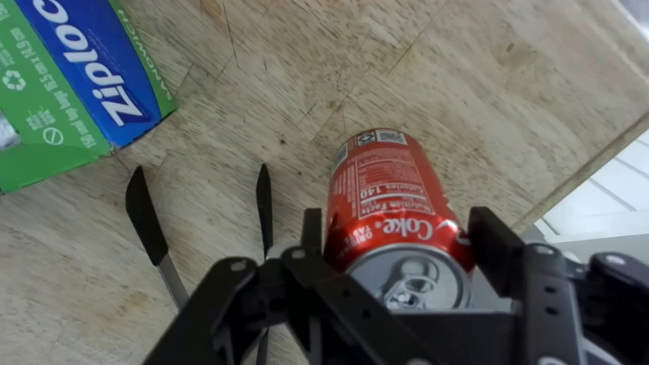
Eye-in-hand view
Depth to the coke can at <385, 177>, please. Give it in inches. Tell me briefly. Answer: The depth is 7 inches.
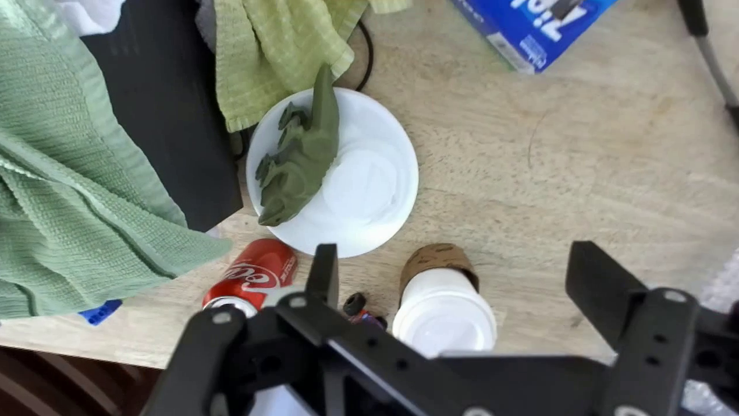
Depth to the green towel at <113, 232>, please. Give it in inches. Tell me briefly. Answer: The depth is 10 inches.
